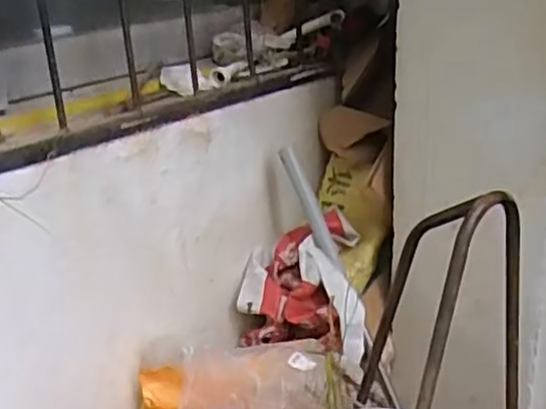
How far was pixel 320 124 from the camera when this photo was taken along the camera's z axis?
1428 mm

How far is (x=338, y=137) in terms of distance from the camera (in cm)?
137.9

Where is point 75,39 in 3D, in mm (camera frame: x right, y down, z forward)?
(-336, -282, 1175)

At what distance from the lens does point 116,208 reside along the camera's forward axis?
1.052 meters

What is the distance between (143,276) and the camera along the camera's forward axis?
1.132 meters

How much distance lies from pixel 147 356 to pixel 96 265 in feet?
0.739

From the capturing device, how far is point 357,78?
4.507 ft

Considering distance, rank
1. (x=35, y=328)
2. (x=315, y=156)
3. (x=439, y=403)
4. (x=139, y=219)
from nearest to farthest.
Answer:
1. (x=35, y=328)
2. (x=139, y=219)
3. (x=439, y=403)
4. (x=315, y=156)

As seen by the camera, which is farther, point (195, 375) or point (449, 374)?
point (449, 374)

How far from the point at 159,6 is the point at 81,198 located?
19.75 inches

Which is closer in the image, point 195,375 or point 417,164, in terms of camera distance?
point 195,375

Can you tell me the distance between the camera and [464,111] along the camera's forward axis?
109.8 centimetres

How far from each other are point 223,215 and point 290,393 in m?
0.385

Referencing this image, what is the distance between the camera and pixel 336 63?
54.89 inches

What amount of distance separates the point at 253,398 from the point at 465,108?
56.0cm

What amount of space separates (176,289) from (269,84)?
1.335 feet

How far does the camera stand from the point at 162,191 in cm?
112.2

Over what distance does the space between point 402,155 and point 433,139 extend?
6.0 centimetres

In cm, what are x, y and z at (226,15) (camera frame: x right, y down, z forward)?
(-9.4, -38.1, 139.2)

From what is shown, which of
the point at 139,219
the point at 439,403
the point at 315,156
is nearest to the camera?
the point at 139,219

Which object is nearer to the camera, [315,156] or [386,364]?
[386,364]

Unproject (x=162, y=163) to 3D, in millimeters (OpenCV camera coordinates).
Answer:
(-177, -65, 1102)

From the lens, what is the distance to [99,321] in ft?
3.551
